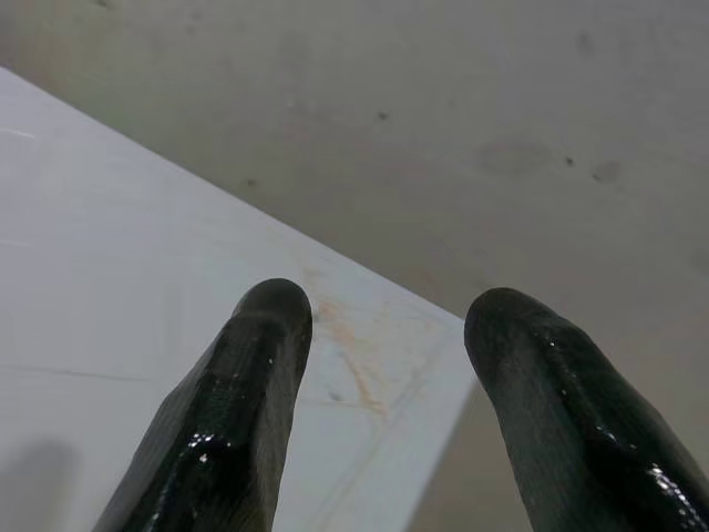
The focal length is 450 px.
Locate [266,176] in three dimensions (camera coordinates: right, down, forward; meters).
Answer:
(-0.179, -0.159, 0.830)

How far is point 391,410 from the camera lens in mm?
274

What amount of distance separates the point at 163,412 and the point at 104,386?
0.674 ft

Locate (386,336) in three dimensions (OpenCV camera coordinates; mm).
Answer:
(17, 56, 340)

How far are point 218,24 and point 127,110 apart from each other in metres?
0.26

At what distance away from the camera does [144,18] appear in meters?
0.82

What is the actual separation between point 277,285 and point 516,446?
0.188 ft

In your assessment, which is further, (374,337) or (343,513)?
(374,337)

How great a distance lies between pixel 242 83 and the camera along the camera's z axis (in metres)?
0.81

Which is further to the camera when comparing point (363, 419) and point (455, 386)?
point (455, 386)

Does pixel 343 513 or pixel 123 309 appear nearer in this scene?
pixel 343 513

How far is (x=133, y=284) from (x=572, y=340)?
0.31m

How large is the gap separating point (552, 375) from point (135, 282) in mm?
312

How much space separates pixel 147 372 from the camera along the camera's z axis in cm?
24.8

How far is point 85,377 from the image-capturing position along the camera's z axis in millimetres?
235

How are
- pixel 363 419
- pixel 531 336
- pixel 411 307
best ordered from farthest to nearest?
pixel 411 307 → pixel 363 419 → pixel 531 336

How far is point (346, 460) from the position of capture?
0.762 feet

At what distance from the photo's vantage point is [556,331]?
0.08 m

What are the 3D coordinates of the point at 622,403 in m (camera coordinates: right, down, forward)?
(0.036, 0.020, 0.063)

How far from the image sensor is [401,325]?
359 millimetres

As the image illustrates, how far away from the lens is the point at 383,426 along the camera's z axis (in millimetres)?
260

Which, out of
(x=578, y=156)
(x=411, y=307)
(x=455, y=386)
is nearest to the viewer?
(x=455, y=386)

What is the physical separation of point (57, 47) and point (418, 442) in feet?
3.57
